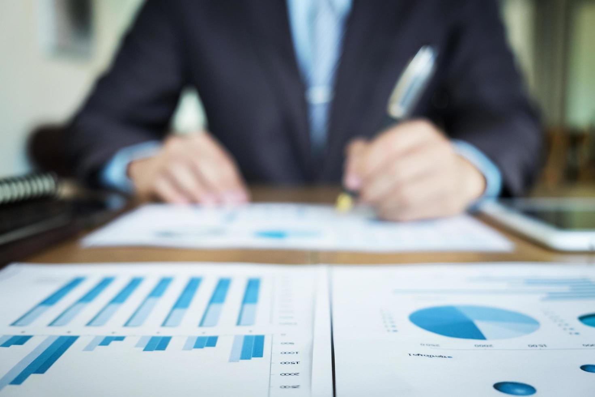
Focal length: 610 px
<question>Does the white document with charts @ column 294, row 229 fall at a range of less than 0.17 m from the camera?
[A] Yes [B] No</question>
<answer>B</answer>
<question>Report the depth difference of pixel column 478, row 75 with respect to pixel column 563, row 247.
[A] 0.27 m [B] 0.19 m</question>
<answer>A</answer>
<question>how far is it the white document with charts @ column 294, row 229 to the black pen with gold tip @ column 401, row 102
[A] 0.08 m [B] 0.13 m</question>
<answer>B</answer>
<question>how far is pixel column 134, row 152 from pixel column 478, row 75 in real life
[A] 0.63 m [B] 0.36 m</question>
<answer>B</answer>
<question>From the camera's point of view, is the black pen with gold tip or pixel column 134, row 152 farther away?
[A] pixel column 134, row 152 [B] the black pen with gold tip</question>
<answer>A</answer>
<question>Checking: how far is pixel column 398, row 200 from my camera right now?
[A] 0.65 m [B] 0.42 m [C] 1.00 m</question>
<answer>B</answer>
